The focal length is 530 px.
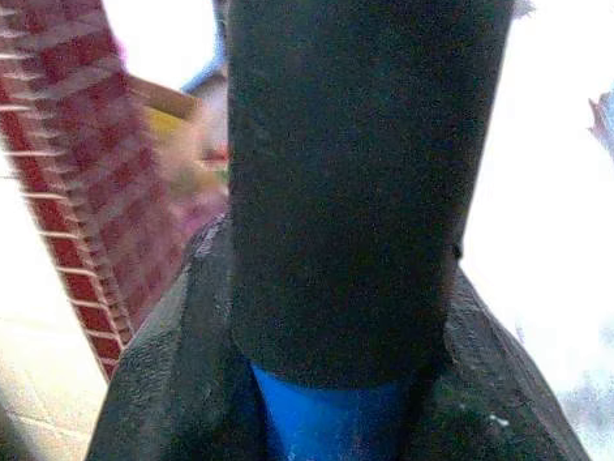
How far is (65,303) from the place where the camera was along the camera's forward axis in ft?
2.118

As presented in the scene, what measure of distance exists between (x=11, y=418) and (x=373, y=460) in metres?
1.043

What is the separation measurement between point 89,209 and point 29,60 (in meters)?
0.162

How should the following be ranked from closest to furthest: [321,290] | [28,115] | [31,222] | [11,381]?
[321,290]
[28,115]
[31,222]
[11,381]

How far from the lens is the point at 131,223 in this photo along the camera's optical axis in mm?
620

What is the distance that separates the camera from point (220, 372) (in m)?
0.061

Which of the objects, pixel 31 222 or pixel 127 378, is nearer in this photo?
pixel 127 378

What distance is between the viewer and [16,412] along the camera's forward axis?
895 mm

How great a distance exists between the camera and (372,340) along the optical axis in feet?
0.193

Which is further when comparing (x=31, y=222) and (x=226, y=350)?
(x=31, y=222)

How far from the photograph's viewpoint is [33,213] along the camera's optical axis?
0.558 metres

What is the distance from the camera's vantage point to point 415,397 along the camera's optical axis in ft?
0.214

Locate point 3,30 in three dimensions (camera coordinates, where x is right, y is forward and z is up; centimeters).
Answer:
(-26.3, 42.9, 17.3)

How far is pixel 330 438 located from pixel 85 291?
23.65 inches

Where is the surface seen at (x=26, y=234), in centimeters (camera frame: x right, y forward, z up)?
(-32.8, 59.6, -0.5)

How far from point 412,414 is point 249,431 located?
1.9 centimetres

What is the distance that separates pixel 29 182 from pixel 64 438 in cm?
54.1

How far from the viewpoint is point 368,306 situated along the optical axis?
0.057m

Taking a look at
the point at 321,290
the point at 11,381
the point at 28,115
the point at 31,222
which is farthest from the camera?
the point at 11,381

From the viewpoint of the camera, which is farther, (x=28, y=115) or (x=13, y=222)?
(x=13, y=222)

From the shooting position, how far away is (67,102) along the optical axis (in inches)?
19.83

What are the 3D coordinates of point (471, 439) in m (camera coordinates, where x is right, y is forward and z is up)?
(0.017, 0.060, -0.022)
